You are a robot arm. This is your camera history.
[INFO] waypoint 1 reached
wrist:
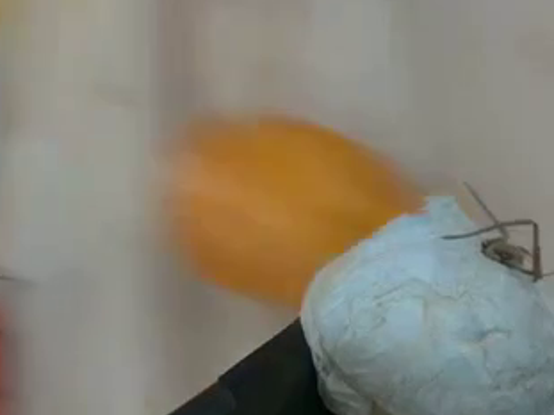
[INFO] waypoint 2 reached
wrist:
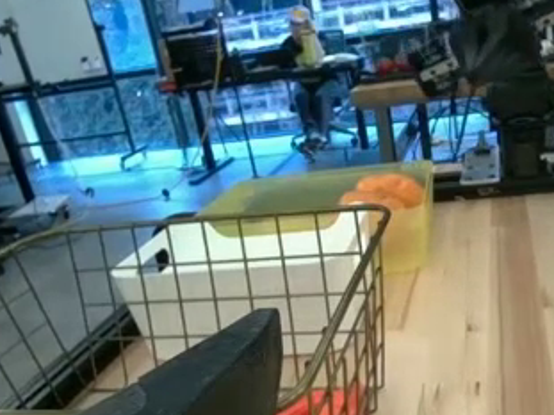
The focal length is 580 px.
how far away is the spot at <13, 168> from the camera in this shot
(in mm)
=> 3967 millimetres
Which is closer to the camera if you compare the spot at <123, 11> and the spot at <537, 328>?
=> The spot at <537, 328>
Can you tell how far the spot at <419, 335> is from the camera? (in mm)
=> 440 millimetres
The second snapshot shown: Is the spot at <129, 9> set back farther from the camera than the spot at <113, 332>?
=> Yes
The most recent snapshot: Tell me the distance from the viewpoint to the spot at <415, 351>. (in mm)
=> 420 millimetres
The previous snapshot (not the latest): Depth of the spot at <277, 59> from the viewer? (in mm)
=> 241 millimetres
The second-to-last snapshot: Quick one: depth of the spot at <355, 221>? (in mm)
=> 155 millimetres
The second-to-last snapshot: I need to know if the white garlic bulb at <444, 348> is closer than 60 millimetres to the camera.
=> No
